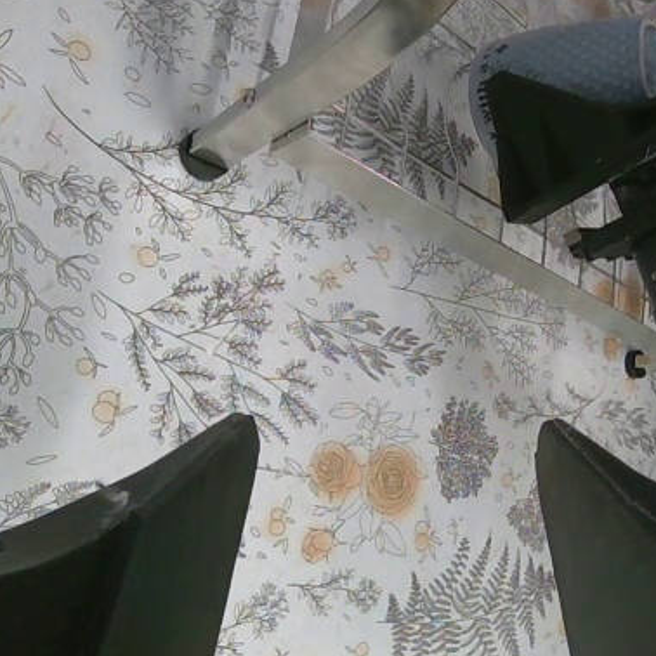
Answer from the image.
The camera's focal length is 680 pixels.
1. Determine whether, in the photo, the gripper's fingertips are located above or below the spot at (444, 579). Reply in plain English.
The gripper's fingertips appear above the spot at (444, 579) in the photo.
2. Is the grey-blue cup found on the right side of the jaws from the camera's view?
yes
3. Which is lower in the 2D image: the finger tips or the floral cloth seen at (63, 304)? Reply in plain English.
In the 2D image, the finger tips appear lower than the floral cloth seen at (63, 304).
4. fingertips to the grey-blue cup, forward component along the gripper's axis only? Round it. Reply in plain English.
Roughly 0.22 m.
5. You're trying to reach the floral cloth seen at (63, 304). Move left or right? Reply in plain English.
Left, I think.
